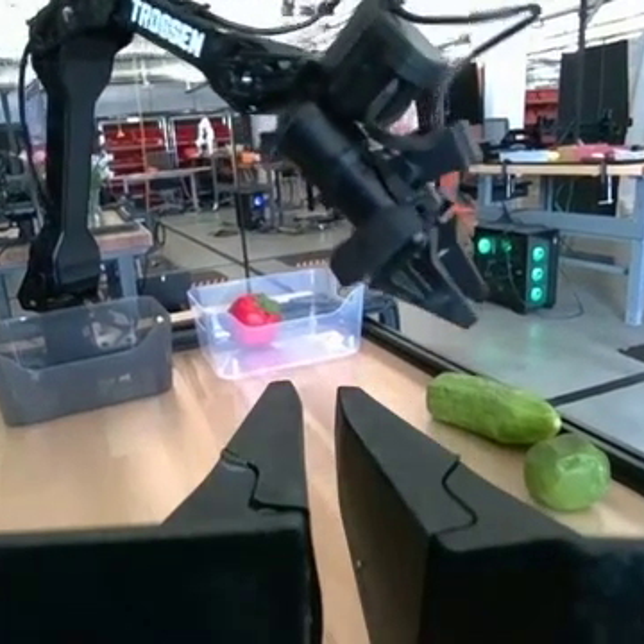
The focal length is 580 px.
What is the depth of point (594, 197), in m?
3.646
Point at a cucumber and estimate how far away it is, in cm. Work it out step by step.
Location: (480, 405)
Edge pixels: (483, 438), (501, 385)
Size in pixels = √((501 − 483)² + (438 − 385)²) = 56 px
Actual size ≈ 4.6 cm
Depth = focal length × actual size / size in pixels = 580 × 4.6 / 56 = 47.6 cm
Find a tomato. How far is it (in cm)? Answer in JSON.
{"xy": [254, 310], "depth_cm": 71.4}
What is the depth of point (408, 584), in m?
0.070
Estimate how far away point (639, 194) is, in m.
3.299
